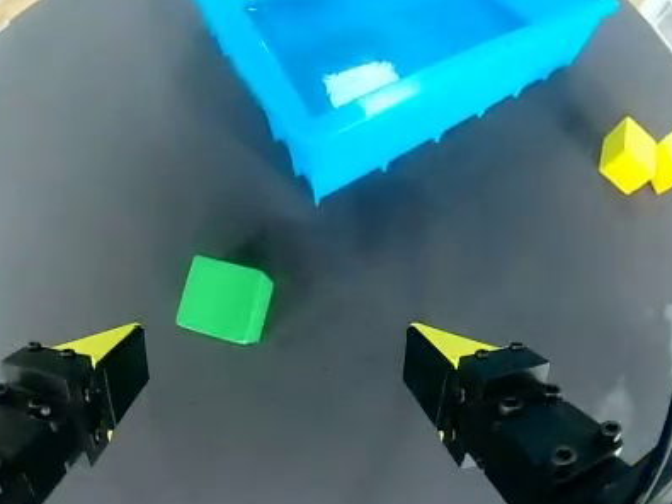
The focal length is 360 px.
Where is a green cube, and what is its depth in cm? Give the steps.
Location: (223, 298)
Edge pixels: (216, 337), (235, 264)
Apparent size = √((235 - 216)² + (337 - 264)²) = 75 px
Real size ≈ 2.9 cm
Depth = focal length · real size / apparent size = 360 · 2.9 / 75 = 13.9 cm
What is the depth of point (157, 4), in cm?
24.5
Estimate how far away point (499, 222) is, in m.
0.155
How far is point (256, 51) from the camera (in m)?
0.116
